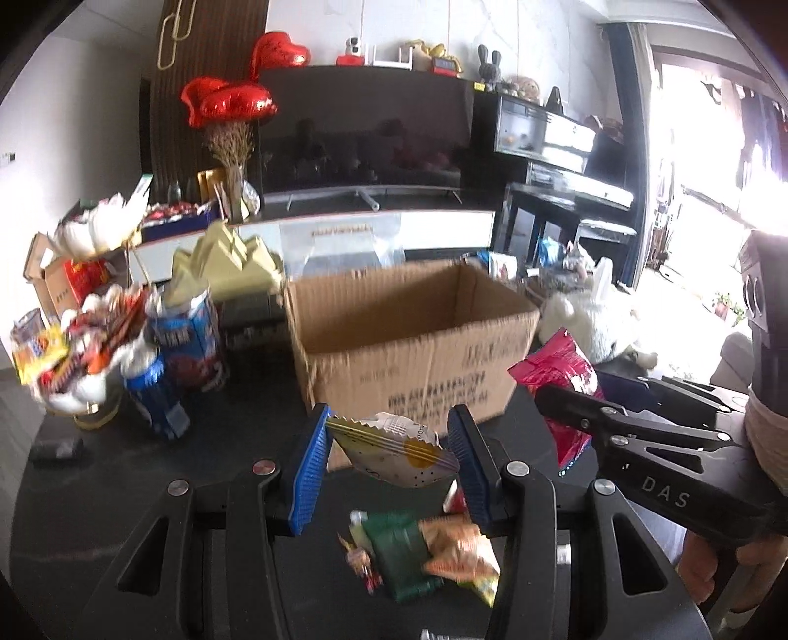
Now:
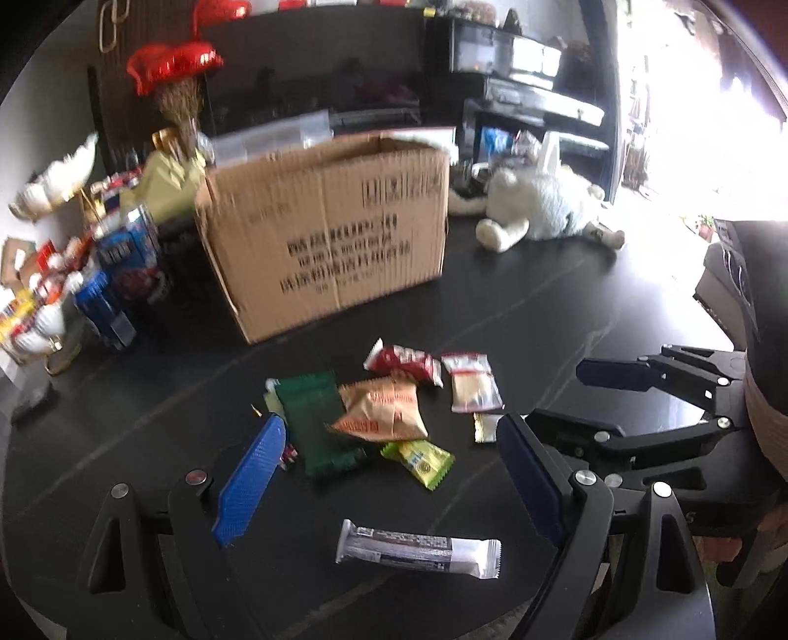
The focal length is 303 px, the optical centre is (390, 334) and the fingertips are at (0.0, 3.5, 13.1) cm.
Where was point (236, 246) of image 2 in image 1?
[340, 399]
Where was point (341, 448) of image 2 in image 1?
[424, 577]
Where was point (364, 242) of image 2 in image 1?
[453, 395]
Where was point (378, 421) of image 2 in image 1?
[464, 564]
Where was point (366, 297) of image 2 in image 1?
[440, 434]
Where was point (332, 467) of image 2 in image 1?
[418, 595]
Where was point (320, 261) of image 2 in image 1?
[412, 411]
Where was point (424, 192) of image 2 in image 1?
[512, 351]
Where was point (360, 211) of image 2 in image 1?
[458, 371]
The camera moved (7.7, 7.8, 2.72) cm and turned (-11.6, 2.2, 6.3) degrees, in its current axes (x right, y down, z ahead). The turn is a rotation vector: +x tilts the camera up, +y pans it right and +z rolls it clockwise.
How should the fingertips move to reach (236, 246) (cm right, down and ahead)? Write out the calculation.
Same point in image 1: (340, 399)
Lens distortion: too large to triangulate
Depth ≈ 21.0 cm
Right of the camera ≈ -12.2 cm
Down from the camera ≈ -7.0 cm
From the fingertips = (right, down, depth) − fingertips = (-12.2, -7.0, 21.0) − (0.0, 3.5, 13.1) = (-12.2, -10.5, 7.9) cm
Between the fingers? no
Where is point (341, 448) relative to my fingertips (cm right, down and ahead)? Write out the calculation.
Same point in image 1: (424, 577)
Lens distortion: too large to triangulate
Depth ≈ 20.6 cm
Right of the camera ≈ -3.5 cm
Down from the camera ≈ 8.2 cm
From the fingertips = (right, down, depth) − fingertips = (-3.5, 8.2, 20.6) − (0.0, 3.5, 13.1) = (-3.5, 4.7, 7.5) cm
Between the fingers? no
